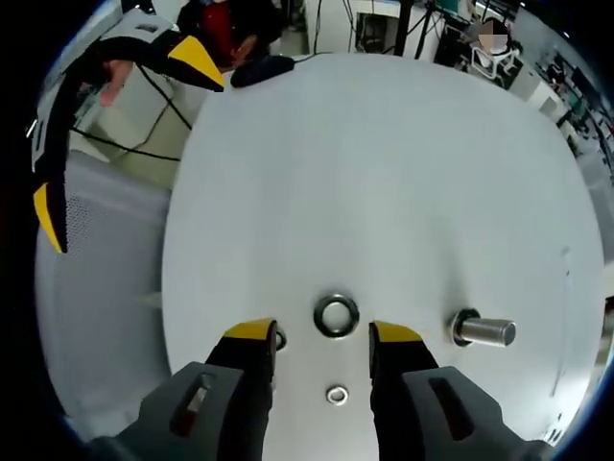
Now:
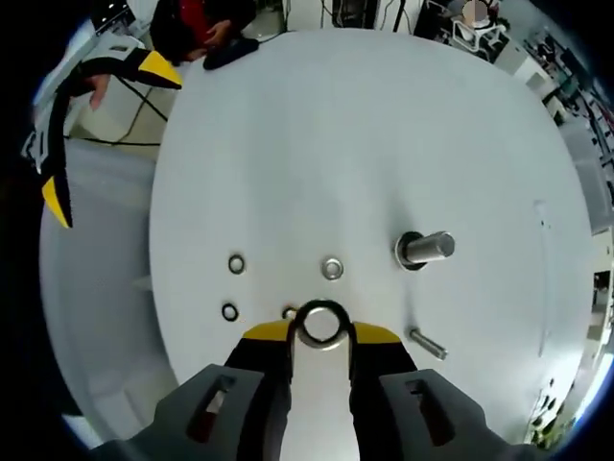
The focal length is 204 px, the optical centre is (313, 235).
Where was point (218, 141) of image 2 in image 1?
[250, 176]
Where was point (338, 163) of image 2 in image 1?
[397, 224]
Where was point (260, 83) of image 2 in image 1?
[300, 107]
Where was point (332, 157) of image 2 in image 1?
[391, 216]
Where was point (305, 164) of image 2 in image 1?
[361, 222]
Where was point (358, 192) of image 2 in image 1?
[418, 261]
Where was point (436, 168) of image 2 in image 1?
[489, 230]
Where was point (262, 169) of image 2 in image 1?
[307, 223]
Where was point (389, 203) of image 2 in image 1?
[448, 273]
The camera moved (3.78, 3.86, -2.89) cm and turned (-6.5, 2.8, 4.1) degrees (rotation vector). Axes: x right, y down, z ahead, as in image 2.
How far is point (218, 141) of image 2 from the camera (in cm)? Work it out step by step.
Same point in image 1: (250, 176)
Lens distortion: too large to triangulate
Estimated depth ≈ 20.6 cm
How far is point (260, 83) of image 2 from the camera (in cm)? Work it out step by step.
Same point in image 1: (300, 107)
Lens distortion: too large to triangulate
Estimated depth ≈ 22.2 cm
